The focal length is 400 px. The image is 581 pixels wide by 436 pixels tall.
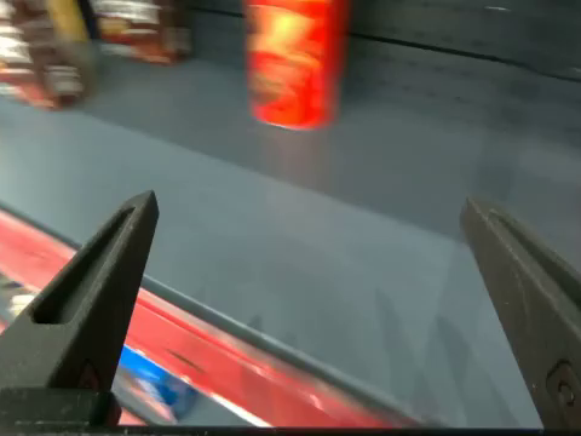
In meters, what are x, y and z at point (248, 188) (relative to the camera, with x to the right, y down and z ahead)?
(-0.033, -0.024, 0.317)

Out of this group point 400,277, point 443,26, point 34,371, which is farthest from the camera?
point 443,26

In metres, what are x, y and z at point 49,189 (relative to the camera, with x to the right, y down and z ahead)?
(-0.198, -0.024, 0.321)

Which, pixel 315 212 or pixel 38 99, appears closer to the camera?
pixel 315 212

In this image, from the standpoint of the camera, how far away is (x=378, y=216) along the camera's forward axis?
0.959ft

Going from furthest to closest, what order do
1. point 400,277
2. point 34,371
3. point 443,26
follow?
point 443,26 > point 400,277 > point 34,371

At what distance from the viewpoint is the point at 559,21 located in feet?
1.087

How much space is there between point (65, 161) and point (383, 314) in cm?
29.7

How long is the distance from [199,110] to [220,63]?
111 millimetres

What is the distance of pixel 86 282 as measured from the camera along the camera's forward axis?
3.47 inches

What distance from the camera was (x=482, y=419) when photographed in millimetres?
195

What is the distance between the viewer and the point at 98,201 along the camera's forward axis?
30.8cm

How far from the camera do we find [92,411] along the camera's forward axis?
60mm

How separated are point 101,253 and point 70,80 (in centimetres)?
36.5

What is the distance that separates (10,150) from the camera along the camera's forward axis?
14.18 inches

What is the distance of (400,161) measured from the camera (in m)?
0.339

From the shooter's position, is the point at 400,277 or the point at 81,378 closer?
the point at 81,378

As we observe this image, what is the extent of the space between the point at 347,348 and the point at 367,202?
0.120 metres

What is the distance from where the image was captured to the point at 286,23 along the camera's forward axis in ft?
1.055

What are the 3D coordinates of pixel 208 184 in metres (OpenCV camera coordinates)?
(-0.066, -0.027, 0.320)

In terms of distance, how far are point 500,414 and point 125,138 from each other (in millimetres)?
358

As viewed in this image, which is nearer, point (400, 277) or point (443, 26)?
point (400, 277)

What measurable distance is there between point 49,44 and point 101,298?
369 mm
